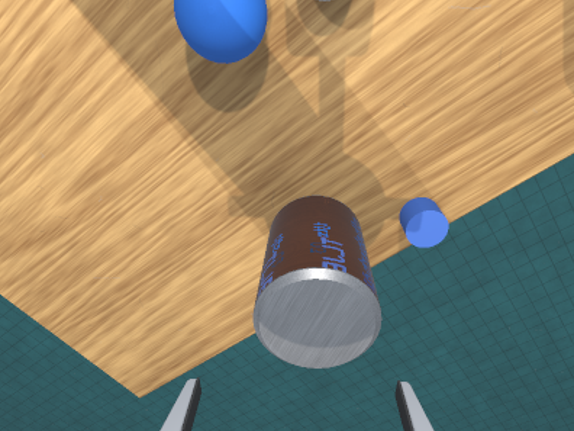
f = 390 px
- What distance along the pointing axis separates the jaws from the can at (316,286)?
1: 0.024m
2: 0.044m
3: 0.082m
4: 0.013m
- 3
- Find the distance between the ball at (221,9) and the camera.
1: 0.106m
2: 0.356m
3: 0.194m
4: 0.058m
- 3
- What is the depth gap between the gripper fingertips and the cylinder at (423,222), along the approach direction only?
1: 0.165m
2: 0.088m
3: 0.047m
- 1
- How much lateral travel brings the tool tip in line with the ball at (221,9)?
1: left by 0.040m
2: right by 0.040m
- 1
- From the jaws, how far left or right is the can at (316,286)?
- Right by 0.009m.
- How far forward along the tool axis does the surface at (163,6) sit relative to the gripper's fingertips?
1: 0.194m
2: 0.860m
3: 0.092m
4: 0.408m
- 1
